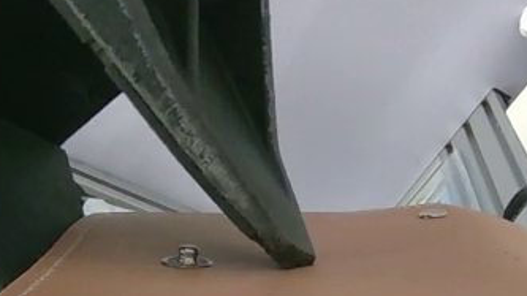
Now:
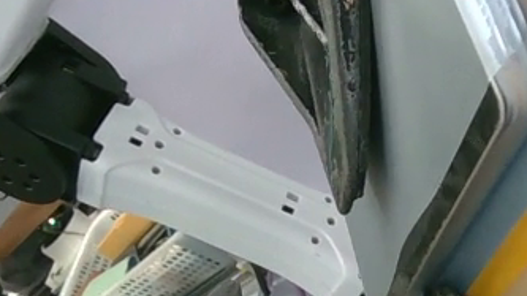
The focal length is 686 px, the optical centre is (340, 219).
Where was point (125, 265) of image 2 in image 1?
out of view
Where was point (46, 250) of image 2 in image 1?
out of view
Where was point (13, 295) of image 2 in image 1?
out of view
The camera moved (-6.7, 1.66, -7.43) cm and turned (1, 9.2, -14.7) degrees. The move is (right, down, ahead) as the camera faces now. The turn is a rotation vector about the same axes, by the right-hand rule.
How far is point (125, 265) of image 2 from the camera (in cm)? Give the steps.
Match in image 1: out of view, so can't triangulate
Depth by eye ≈ 99.8 cm
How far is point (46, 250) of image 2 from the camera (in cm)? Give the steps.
Match in image 1: out of view, so can't triangulate
Depth by eye ≈ 140.7 cm
